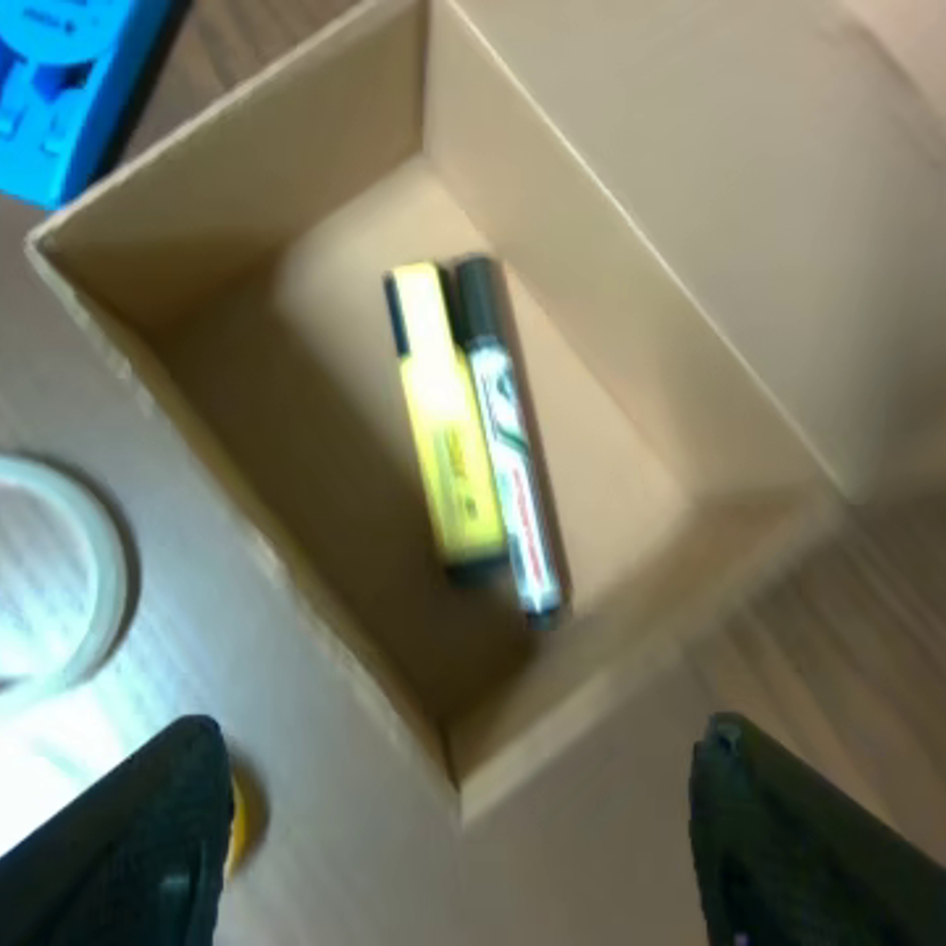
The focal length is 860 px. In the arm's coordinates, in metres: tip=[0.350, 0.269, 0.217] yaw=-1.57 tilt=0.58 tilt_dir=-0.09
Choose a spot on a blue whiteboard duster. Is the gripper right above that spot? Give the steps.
Blue whiteboard duster: at (53, 56)
Where the gripper would land: (421, 654)
Error right in the picture ≈ -0.139 m
Error up in the picture ≈ 0.215 m
Picture right, in the arm's axes = (cos(yaw), sin(yaw)) = (cos(-1.57), sin(-1.57)) = (0.001, -1.000)
Picture up, in the arm's axes = (-sin(yaw), cos(yaw)) = (1.000, 0.001)
Move = error right · picture right + error up · picture up = -0.139 · (0.001, -1.000) + 0.215 · (1.000, 0.001) = (0.215, 0.139) m
Goal = tip + move = (0.350, 0.269) + (0.215, 0.139) = (0.565, 0.408) m
Length of the move = √(0.215² + 0.139²) = 0.256 m
Lined up (within 0.02 m)? 0.256 ≥ 0.02, so no
